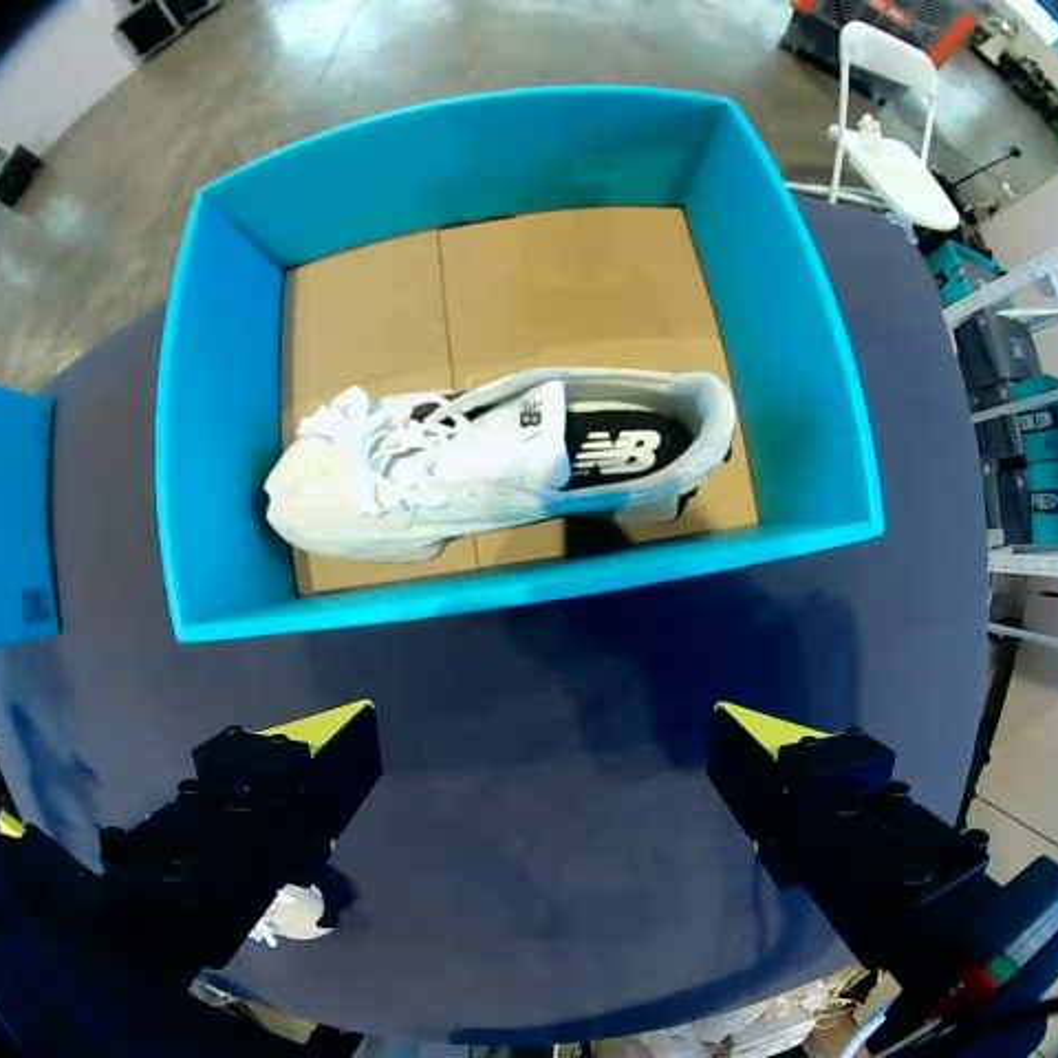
(1) If the wrist camera were rolled a full turn about its viewing axis before the shot, which side of the white sneaker would the black insole appear on, left or right?
Solution: Right
(2) Between the white sneaker and the black insole, which would max() with key set to pixel x return, the white sneaker or the black insole?
Solution: The black insole
